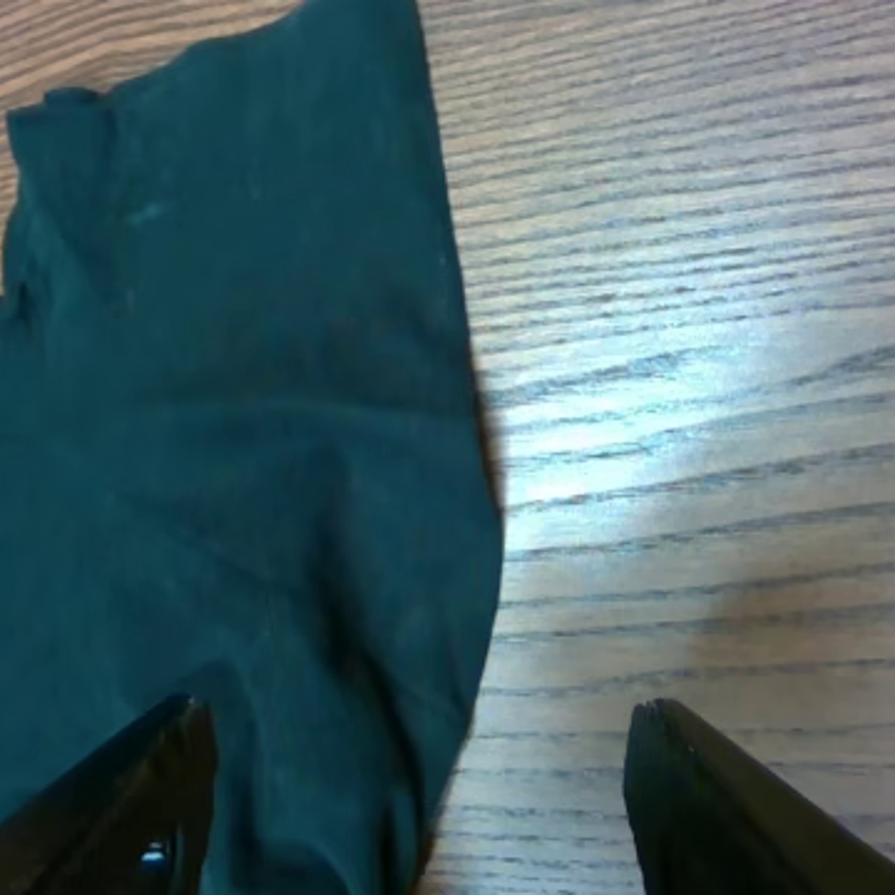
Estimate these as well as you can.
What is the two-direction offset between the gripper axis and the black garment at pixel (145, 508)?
0.075 m to the left, 0.035 m down

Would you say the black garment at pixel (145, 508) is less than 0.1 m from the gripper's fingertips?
nope

